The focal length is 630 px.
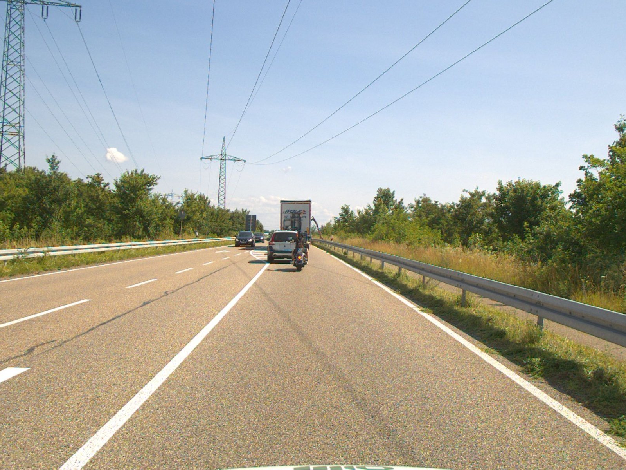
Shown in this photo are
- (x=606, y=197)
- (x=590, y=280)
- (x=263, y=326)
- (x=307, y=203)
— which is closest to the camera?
(x=263, y=326)

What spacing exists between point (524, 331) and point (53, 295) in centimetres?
1051

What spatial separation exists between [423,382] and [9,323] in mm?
6876

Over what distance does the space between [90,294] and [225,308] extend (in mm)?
4192

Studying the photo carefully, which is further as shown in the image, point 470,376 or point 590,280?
point 590,280

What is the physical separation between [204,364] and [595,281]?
480 inches

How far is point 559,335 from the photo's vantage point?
9885mm

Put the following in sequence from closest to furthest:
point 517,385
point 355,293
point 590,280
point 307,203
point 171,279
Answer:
point 517,385, point 590,280, point 355,293, point 171,279, point 307,203

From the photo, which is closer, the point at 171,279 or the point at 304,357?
the point at 304,357

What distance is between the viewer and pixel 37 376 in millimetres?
6529

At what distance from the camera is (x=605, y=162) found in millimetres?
18051

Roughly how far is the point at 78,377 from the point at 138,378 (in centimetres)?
60

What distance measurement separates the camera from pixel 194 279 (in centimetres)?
1996

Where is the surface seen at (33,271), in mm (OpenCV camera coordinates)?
(-9130, 1139, 20572)

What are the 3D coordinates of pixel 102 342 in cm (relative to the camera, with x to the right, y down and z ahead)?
(-287, 139, 860)

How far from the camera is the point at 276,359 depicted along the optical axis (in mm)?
7737

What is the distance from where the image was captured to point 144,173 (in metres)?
53.2

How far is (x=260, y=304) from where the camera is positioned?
13365mm

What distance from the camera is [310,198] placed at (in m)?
52.7

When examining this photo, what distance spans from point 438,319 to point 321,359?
4453 mm

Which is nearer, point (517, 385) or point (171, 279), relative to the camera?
point (517, 385)

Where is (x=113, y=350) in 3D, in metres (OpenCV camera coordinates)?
(-2.51, 1.38, 7.93)

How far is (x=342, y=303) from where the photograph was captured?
542 inches
